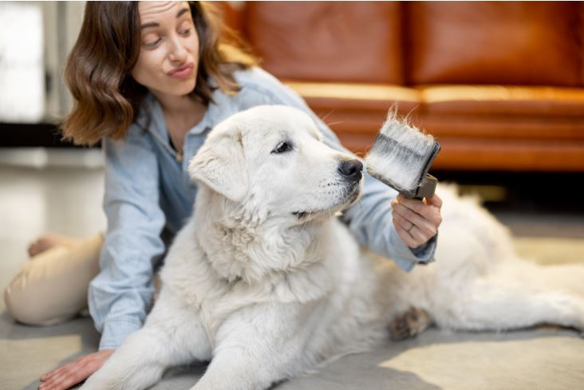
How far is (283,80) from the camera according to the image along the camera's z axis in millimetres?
4875

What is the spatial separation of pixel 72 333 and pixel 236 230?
105cm

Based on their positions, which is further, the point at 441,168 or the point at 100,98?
the point at 441,168

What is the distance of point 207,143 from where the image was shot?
1.98 metres

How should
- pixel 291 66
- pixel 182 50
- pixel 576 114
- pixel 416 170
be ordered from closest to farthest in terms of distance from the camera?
1. pixel 416 170
2. pixel 182 50
3. pixel 576 114
4. pixel 291 66

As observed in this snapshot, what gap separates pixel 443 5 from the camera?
16.9 feet

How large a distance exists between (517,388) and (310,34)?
3685 millimetres

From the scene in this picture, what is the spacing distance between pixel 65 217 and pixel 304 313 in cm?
289

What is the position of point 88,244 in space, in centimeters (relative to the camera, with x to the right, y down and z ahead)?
(-92, 22, 279)

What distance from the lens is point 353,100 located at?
4.23 metres

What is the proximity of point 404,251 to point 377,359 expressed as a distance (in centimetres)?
43

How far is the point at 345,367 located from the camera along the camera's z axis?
87.5 inches

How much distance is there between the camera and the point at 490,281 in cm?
259

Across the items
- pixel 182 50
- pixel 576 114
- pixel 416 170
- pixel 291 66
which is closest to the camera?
pixel 416 170

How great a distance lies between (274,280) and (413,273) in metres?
0.76

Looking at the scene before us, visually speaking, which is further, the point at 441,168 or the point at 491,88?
the point at 441,168

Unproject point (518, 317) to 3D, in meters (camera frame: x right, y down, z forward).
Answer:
(0.91, 0.49, 2.50)

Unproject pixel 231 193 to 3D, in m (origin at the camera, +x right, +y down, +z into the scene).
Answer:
(-0.18, 0.00, 1.88)

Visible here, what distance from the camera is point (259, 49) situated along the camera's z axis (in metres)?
5.13

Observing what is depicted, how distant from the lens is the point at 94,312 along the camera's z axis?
2.36 metres

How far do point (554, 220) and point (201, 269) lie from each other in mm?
3214

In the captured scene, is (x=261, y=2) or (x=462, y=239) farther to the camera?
(x=261, y=2)

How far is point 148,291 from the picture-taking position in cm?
238
